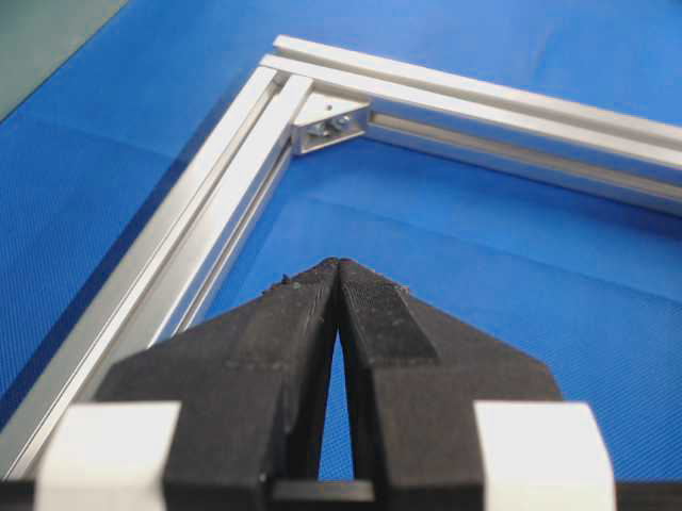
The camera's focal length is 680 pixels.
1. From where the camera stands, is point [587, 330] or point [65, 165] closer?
Point [587, 330].
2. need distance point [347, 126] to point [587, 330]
Around 139 millimetres.
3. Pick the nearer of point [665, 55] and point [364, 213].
Point [364, 213].
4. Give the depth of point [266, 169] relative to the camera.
Around 289 millimetres.
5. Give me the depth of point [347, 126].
Around 319 millimetres.
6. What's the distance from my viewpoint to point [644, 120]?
Around 317 millimetres.
